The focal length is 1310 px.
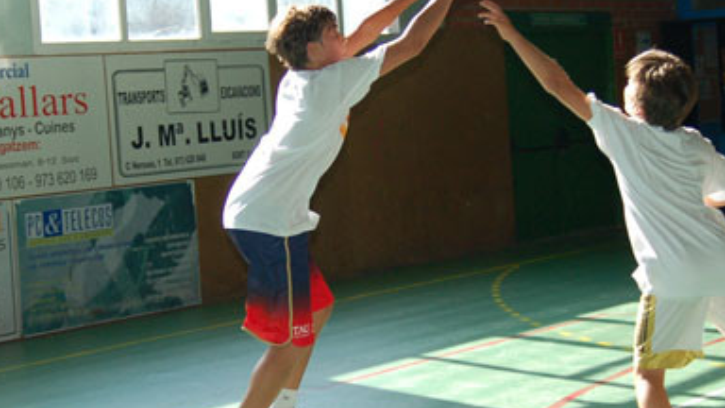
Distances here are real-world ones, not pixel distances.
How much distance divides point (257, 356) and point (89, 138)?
3201 millimetres

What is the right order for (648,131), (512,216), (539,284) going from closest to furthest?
(648,131) → (539,284) → (512,216)

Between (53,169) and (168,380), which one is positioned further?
(53,169)

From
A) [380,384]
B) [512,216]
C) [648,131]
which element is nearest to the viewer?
[648,131]

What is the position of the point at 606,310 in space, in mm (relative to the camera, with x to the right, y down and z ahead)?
(1953, 849, 10467)

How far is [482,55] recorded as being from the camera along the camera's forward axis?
15.3 meters

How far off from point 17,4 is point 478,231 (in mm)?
6255

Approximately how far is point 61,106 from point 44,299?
1677 mm

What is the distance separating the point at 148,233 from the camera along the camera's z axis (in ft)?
39.9

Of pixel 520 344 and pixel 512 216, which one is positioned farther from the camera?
pixel 512 216

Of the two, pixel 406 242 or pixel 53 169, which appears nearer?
pixel 53 169

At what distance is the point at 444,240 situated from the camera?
48.8 feet

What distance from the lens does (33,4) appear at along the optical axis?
11.3 m

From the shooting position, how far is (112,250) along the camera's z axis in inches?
469

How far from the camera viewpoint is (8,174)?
11.2 meters

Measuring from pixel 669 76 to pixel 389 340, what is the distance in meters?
5.23

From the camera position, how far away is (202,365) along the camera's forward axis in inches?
371

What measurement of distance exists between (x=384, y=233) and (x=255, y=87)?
227cm

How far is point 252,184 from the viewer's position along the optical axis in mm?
5423

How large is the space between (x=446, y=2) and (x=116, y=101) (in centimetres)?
701

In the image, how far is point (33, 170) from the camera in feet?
37.2

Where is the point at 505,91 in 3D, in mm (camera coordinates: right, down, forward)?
(1710, -1346, 15591)

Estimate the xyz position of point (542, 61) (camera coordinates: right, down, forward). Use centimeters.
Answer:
(69, -54, 495)
